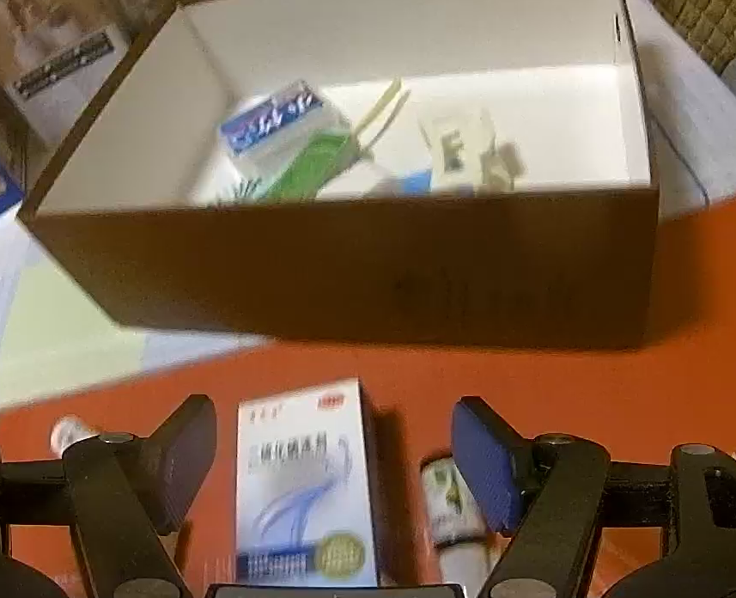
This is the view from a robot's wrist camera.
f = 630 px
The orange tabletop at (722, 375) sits 0.292 metres from the camera.
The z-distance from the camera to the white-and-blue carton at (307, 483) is 0.283 metres.
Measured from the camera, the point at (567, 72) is 0.451 metres away.
